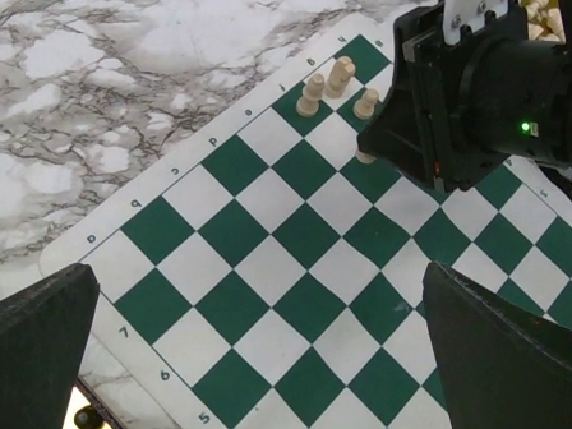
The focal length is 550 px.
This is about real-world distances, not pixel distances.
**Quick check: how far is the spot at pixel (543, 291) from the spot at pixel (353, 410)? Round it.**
Approximately 17 cm.

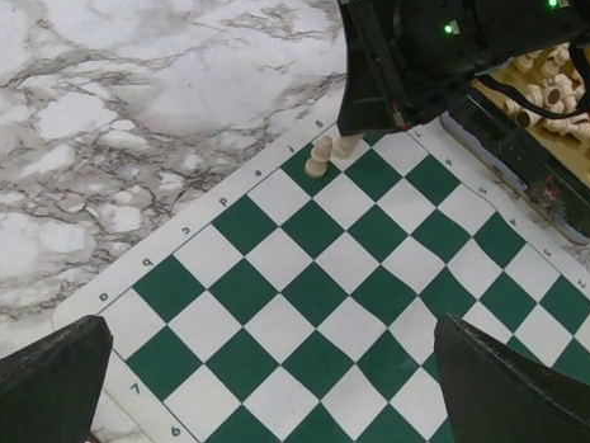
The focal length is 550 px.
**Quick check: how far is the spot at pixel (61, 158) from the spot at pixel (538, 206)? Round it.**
Approximately 39 cm.

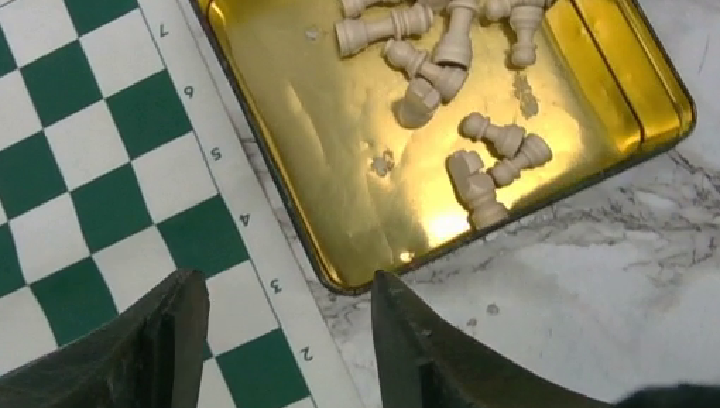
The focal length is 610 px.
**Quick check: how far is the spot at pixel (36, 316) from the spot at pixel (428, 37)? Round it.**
Approximately 25 cm.

